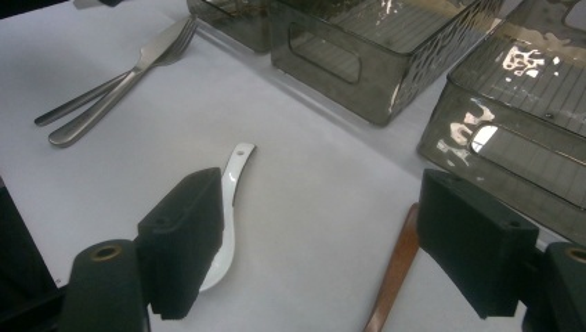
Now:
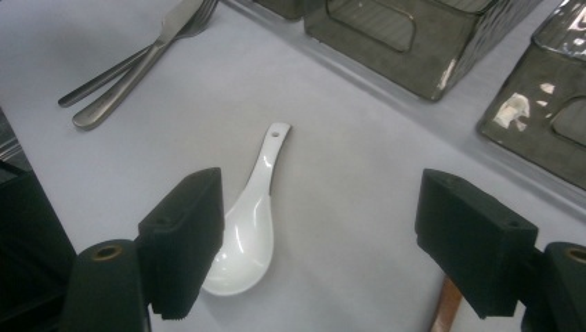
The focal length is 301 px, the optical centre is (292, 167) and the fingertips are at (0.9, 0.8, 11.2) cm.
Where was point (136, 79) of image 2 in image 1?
[112, 102]
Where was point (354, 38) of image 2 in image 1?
[313, 70]
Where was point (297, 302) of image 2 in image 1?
[254, 302]
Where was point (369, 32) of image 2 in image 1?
[326, 66]
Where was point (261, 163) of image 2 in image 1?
[227, 178]
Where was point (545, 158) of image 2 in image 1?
[471, 175]
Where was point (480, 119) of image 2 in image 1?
[419, 142]
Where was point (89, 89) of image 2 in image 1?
[66, 110]
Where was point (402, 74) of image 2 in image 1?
[355, 102]
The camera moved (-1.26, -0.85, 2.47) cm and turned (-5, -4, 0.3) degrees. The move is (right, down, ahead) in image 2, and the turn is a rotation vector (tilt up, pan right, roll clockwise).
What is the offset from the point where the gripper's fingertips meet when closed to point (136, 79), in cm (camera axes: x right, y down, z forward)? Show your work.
In image 1: (112, 102)
Lens distortion: small
Corrected for the turn = (112, 102) rotated by (5, 4, -0.3) degrees = (135, 78)
Disparity in x = 135 − 136 = -1 px, too small to triangulate
Depth by eye ≈ 27.7 cm
Right of the camera = (x − centre x) × depth ÷ focal length = (136 − 292) × 27.7 ÷ 301 = -14.4 cm
Down from the camera = (y − centre y) × depth ÷ focal length = (79 − 167) × 27.7 ÷ 301 = -8.1 cm
From the fingertips = (right, down, depth) − fingertips = (-14.4, -8.1, 27.7) − (0.9, 0.8, 11.2) = (-15.3, -8.9, 16.5) cm
Would the fingertips close on that exact spot? no
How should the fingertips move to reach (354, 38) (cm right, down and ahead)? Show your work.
In image 1: (313, 70)
Lens distortion: small
Corrected for the turn = (313, 70) rotated by (5, 4, -0.3) degrees = (335, 39)
Disparity in x = 335 − 354 = -19 px
Pixels from centre = 335 − 292 = 43 px
Depth = (focal length × move right − pixels from centre × move ahead) ÷ disparity = (301 × (-1.26) − 43 × 2.47) ÷ (-19) = (-379.26 − 106.21) ÷ (-19) = -485.47 ÷ (-19) = 25.6 cm
Right of the camera = (x − centre x) × depth ÷ focal length = (354 − 292) × 25.6 ÷ 301 = 5.3 cm
Down from the camera = (y − centre y) × depth ÷ focal length = (38 − 167) × 25.6 ÷ 301 = -11.0 cm
From the fingertips = (right, down, depth) − fingertips = (5.3, -11.0, 25.6) − (0.9, 0.8, 11.2) = (4.4, -11.8, 14.4) cm
Would the fingertips close on that exact spot? no
